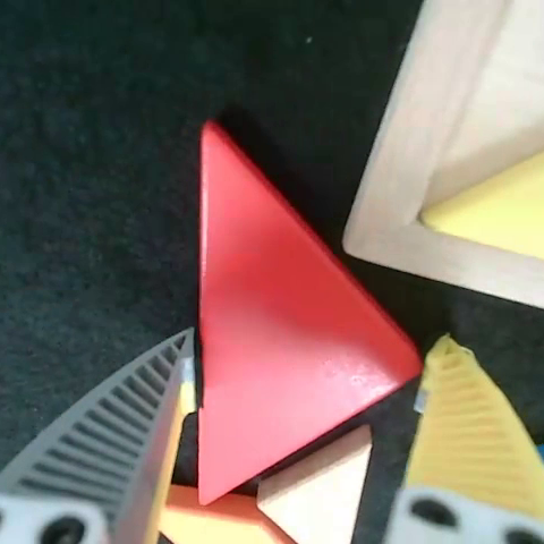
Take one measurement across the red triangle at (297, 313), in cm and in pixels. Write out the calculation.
Real span: about 3.9 cm
Endpoints: (198, 313), (386, 314)
Apparent span = sqrt((386 - 198)^2 + (314 - 313)^2) = 188 px
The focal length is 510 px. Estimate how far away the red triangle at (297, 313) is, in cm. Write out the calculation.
Distance from the camera = focal length * real span / apparent span = 510 * 3.9 / 188 = 10.6 cm
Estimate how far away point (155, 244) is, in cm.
11.0
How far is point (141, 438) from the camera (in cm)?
9.0
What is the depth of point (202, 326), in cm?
11.0
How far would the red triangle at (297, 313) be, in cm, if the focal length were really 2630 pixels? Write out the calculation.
Distance from the camera = focal length * real span / apparent span = 2630 * 3.9 / 188 = 54.6 cm
